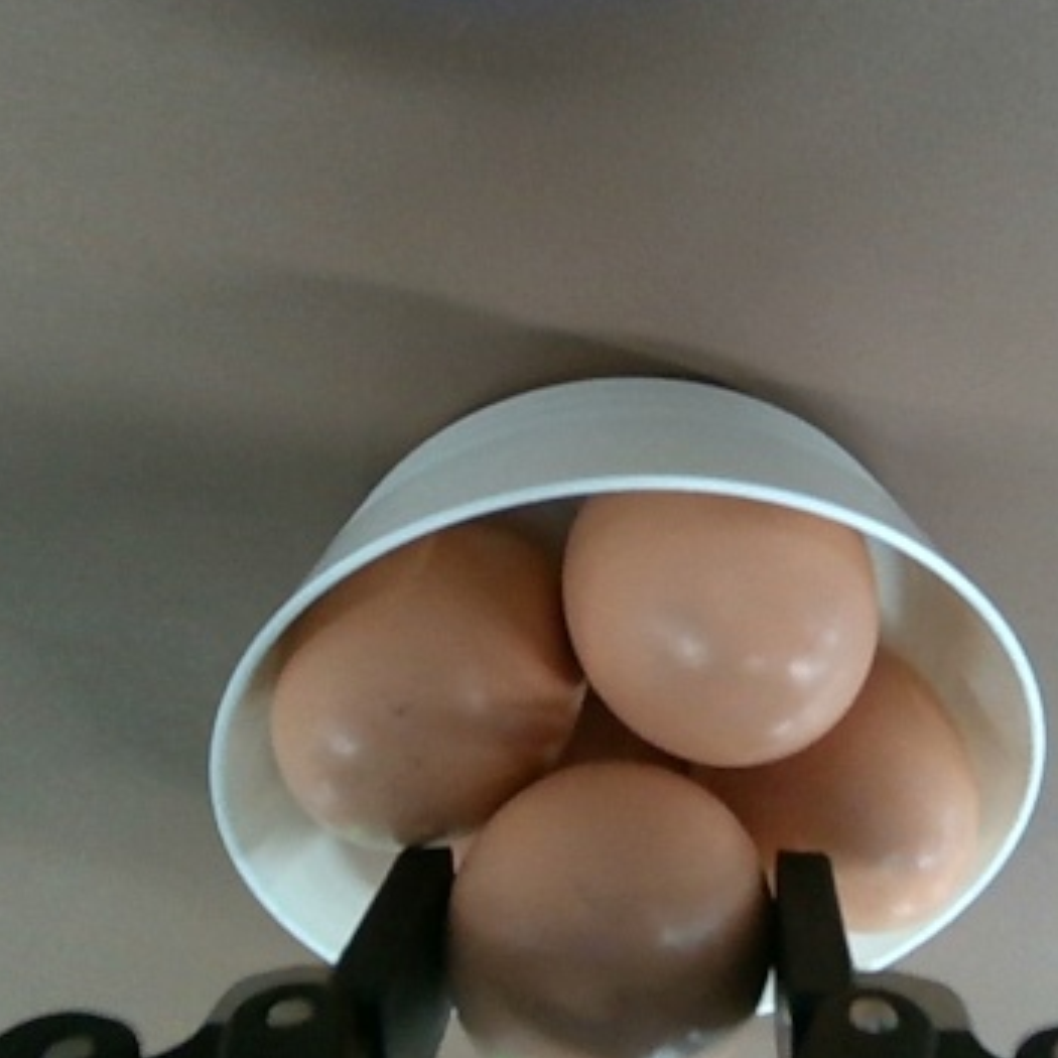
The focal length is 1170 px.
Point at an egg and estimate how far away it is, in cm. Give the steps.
Location: (606, 935)
Opposite edges: (454, 938), (763, 938)
Size in the image = 763 − 454 = 309 px
Real size ≈ 3.6 cm
Distance from the camera = focal length × real size / size in the image = 1170 × 3.6 / 309 = 13.6 cm
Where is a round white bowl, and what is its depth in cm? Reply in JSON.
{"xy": [633, 442], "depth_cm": 15.0}
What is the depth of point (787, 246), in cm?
17.2
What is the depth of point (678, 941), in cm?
13.2
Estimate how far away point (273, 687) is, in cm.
15.8
